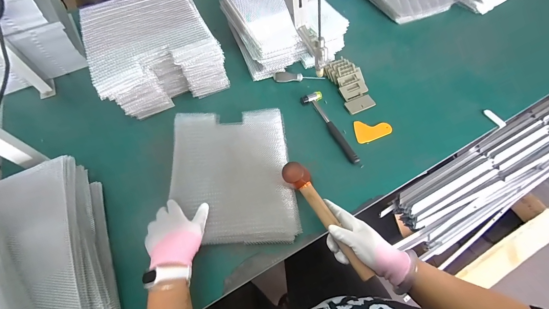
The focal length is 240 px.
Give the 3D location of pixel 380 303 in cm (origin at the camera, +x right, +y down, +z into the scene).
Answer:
(13.2, 18.4, 29.4)

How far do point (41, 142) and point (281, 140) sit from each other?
2.044ft

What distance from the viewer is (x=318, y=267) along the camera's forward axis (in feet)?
2.075

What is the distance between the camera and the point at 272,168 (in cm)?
57.6

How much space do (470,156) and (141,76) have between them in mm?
957

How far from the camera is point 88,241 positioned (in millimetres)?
428

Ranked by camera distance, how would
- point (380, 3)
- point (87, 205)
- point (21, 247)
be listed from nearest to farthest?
1. point (21, 247)
2. point (87, 205)
3. point (380, 3)

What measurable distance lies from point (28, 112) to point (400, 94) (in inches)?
43.27

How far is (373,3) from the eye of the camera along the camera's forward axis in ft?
3.111

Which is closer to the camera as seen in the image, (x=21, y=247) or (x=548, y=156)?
(x=21, y=247)

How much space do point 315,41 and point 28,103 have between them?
87.8 cm

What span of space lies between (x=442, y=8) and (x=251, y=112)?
90.1 cm

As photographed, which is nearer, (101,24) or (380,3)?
(101,24)

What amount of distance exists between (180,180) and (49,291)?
26.9cm

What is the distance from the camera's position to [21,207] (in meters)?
0.422

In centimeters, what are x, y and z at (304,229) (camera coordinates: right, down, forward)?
(6.4, 15.8, 50.2)

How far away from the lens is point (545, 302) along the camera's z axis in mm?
1242

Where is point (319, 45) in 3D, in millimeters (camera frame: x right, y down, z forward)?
(54, -132, 287)

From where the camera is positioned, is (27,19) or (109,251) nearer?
(109,251)

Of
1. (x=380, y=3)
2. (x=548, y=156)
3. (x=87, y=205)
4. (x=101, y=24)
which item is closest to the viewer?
(x=87, y=205)

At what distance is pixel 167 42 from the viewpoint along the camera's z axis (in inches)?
21.62

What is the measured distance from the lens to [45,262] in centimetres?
39.2

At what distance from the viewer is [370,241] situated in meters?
0.396
